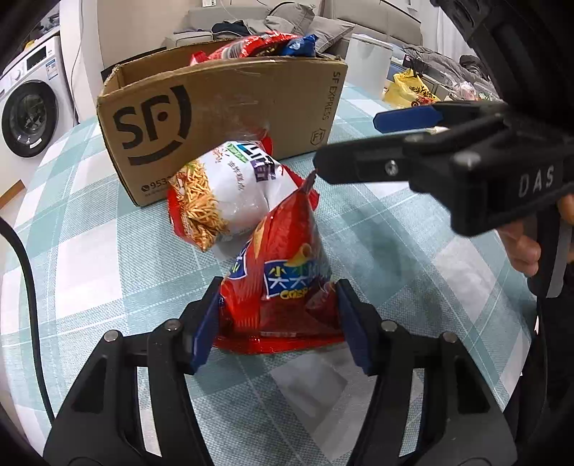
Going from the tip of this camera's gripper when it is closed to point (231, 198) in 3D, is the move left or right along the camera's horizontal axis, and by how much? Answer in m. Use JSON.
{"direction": "left", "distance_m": 0.026}

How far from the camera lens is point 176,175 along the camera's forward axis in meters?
0.143

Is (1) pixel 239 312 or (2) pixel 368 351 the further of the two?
(1) pixel 239 312

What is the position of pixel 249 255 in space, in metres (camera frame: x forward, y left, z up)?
(0.093, 0.013, -0.013)

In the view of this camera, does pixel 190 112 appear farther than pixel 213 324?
Yes

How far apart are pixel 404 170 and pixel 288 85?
12.3cm

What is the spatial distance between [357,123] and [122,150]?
0.974ft

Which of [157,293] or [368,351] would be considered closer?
[368,351]

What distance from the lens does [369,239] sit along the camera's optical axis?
6.40 inches

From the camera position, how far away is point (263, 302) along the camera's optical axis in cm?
8.8

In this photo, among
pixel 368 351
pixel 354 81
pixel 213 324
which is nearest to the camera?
pixel 368 351

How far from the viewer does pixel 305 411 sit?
8.8 centimetres

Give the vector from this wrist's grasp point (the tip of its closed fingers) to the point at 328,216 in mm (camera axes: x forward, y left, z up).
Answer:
(42, -38, 41)

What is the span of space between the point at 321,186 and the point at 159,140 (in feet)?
0.457

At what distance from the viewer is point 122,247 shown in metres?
0.139

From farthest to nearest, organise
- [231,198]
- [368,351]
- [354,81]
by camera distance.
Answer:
[354,81] > [231,198] > [368,351]

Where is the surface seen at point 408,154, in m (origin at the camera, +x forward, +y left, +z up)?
(0.061, -0.042, 0.023)

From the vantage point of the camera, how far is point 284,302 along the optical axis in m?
0.087

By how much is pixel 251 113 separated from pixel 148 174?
3.52 inches

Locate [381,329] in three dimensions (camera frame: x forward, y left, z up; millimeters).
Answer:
(69, -38, -39)

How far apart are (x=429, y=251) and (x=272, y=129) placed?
170 mm

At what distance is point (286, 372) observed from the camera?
102mm

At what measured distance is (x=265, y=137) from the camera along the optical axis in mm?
171

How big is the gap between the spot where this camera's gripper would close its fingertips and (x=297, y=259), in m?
0.052

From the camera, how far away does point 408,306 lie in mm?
130

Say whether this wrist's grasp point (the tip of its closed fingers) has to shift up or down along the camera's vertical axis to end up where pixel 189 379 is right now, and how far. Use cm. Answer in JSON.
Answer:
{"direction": "down", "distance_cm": 5.2}

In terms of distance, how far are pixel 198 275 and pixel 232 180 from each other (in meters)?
0.066
